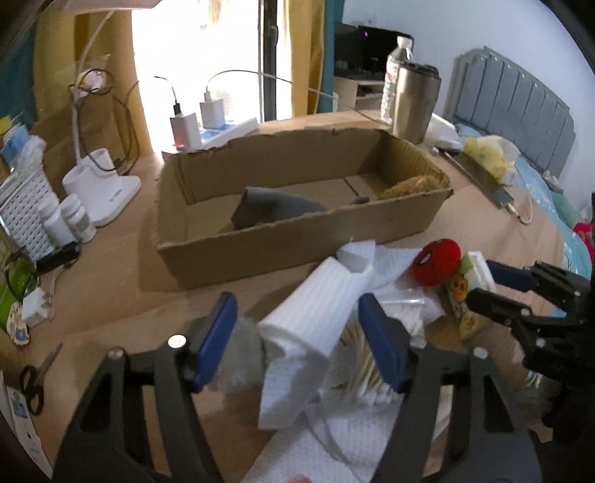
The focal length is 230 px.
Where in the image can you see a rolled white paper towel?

(316, 316)

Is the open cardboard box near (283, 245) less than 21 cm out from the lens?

Yes

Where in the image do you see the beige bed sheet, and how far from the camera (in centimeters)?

The camera can't see the beige bed sheet from here.

